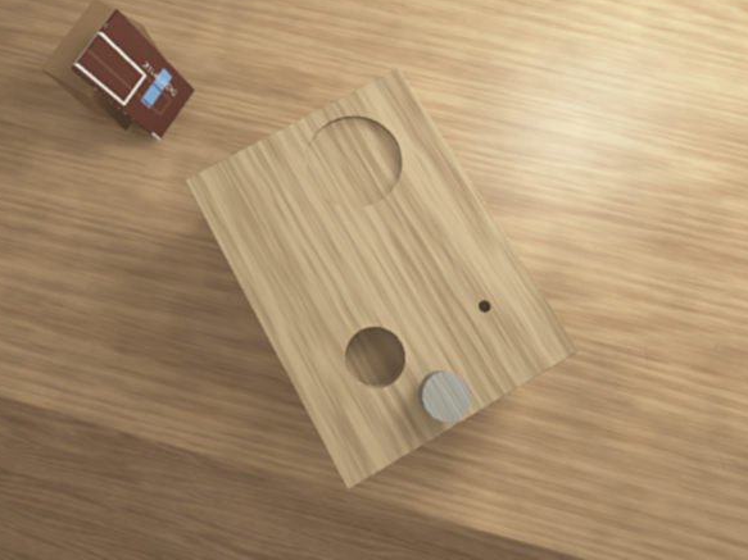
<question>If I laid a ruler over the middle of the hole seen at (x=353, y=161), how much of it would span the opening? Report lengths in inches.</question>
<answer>2</answer>
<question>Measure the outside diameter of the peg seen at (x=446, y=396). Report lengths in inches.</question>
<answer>1</answer>
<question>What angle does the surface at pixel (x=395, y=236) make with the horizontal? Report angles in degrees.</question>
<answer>0</answer>
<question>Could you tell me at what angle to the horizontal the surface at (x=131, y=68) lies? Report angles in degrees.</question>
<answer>65</answer>
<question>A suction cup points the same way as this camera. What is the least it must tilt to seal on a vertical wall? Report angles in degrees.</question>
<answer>82</answer>
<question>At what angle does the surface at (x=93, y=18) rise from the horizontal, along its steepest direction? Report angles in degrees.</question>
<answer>0</answer>
